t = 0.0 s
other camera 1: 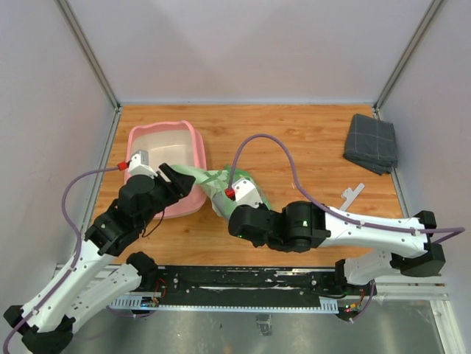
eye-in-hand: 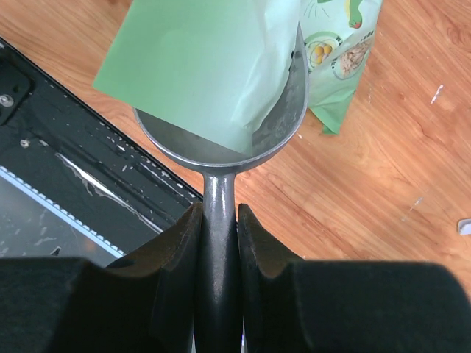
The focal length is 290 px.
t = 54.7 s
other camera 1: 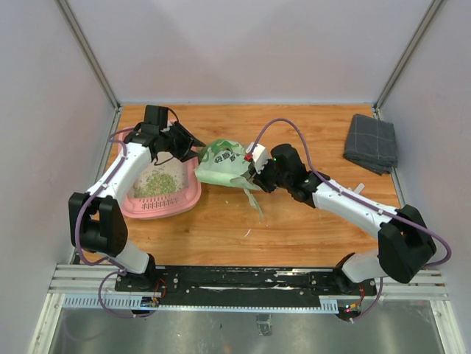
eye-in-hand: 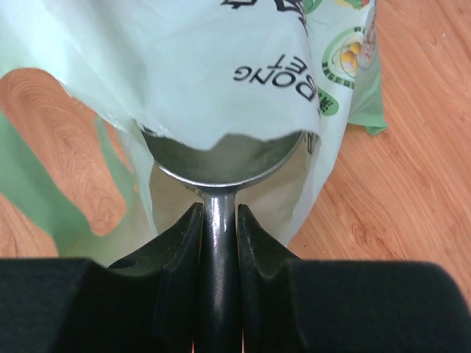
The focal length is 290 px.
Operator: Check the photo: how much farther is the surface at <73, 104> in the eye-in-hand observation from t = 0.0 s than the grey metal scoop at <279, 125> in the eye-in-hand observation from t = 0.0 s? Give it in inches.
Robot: 7.9 inches
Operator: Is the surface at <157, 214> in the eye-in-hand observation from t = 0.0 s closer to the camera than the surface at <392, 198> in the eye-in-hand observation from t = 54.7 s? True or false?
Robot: false
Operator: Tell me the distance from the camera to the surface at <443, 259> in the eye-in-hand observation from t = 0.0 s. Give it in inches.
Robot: 16.1 inches
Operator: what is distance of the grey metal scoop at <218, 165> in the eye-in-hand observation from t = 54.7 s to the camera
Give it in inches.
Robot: 5.1 inches
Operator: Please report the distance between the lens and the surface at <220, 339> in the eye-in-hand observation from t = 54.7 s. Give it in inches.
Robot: 3.6 inches
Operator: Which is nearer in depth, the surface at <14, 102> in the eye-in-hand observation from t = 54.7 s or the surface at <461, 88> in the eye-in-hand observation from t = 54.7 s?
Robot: the surface at <14, 102> in the eye-in-hand observation from t = 54.7 s
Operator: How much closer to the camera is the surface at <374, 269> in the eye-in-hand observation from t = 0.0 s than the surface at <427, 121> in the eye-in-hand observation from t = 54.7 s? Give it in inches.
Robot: 10.8 inches
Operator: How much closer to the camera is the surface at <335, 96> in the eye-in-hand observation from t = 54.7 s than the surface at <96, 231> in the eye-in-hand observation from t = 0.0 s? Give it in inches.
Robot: 7.6 inches
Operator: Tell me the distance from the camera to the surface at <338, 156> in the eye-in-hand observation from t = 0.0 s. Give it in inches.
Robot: 14.7 inches
